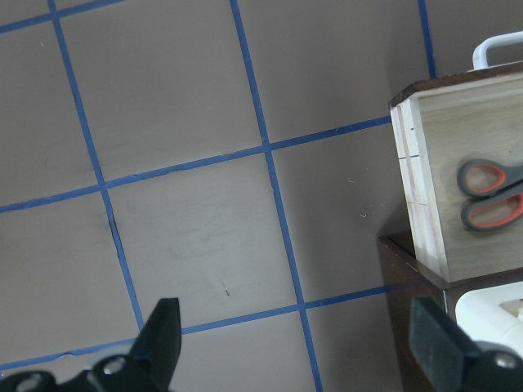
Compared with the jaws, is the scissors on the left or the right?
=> right
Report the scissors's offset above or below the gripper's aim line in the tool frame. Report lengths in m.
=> up 0.046 m
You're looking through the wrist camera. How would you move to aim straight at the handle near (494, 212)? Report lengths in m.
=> right 0.237 m; up 0.014 m
